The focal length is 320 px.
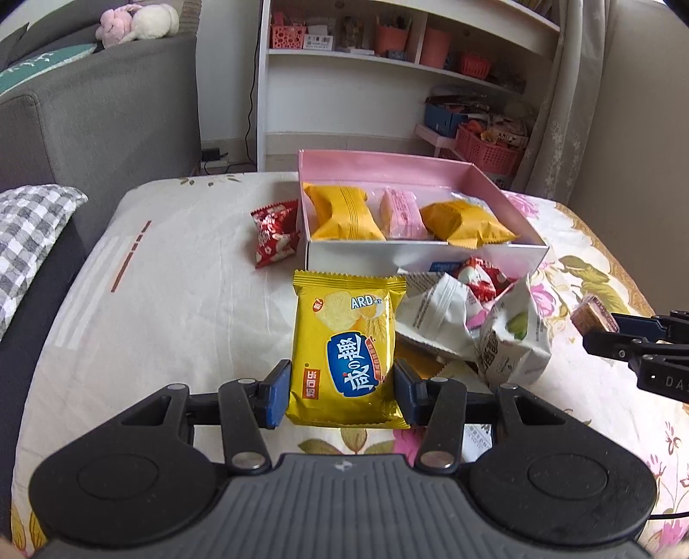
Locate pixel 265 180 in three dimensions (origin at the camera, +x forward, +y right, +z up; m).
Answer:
(0.393, -0.100, 0.146)

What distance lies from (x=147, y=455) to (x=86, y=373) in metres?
0.205

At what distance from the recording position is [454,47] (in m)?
0.892

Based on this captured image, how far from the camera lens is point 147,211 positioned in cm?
32.5

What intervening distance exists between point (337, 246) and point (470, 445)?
6.86 inches

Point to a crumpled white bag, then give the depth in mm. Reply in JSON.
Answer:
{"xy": [508, 339], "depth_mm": 183}

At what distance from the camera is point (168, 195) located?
352 millimetres

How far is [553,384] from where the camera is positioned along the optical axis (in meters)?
0.222

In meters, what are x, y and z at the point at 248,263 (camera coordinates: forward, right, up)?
(0.284, -0.085, 0.026)

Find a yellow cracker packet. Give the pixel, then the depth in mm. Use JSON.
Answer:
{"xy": [344, 352], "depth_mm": 146}

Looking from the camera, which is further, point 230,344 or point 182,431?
point 230,344

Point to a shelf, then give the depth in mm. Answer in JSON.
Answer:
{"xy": [387, 56], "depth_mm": 844}

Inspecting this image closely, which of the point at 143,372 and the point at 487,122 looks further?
the point at 487,122

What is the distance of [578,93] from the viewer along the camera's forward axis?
61.7cm

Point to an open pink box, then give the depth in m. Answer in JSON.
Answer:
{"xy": [426, 254], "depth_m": 0.269}

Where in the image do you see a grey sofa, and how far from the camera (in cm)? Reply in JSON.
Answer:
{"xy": [107, 112], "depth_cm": 36.4}

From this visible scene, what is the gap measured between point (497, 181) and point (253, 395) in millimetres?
1150

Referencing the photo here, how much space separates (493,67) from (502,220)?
98.8 centimetres

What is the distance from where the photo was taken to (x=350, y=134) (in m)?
1.190

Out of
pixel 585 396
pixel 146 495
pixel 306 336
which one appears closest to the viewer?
pixel 146 495

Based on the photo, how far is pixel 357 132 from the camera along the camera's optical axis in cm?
118.6

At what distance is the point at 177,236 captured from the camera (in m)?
0.299
